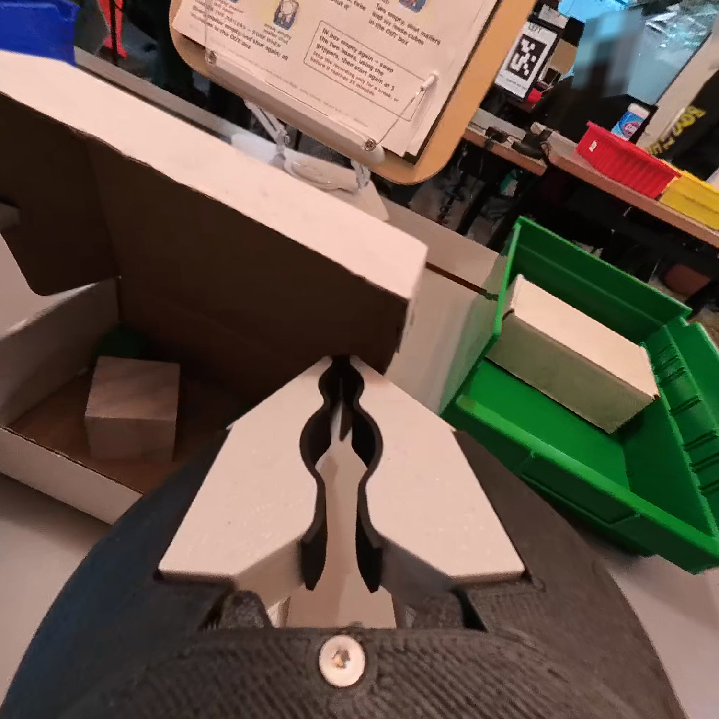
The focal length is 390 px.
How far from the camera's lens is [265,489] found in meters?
0.08

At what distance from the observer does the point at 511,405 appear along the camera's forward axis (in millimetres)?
367

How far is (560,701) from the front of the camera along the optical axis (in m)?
0.04

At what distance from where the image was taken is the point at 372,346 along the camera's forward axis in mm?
160

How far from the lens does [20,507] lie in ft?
0.54

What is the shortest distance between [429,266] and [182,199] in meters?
0.41

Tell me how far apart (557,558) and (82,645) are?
0.246 ft

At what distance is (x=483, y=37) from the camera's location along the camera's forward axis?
416 millimetres

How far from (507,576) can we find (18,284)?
13.02 inches

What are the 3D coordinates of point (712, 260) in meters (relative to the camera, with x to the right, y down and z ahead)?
(1.422, -0.389, 1.683)

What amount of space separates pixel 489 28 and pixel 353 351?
1.366 feet

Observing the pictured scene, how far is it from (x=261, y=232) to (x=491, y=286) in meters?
0.27

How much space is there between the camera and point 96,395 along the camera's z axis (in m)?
0.18

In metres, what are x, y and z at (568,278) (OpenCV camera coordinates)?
(0.236, -0.090, 0.463)

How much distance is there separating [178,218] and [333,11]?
0.39m

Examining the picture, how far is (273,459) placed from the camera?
0.08 metres

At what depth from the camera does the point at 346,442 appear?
26.3cm

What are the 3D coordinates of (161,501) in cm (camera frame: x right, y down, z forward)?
(-3.9, 2.8, 7.2)
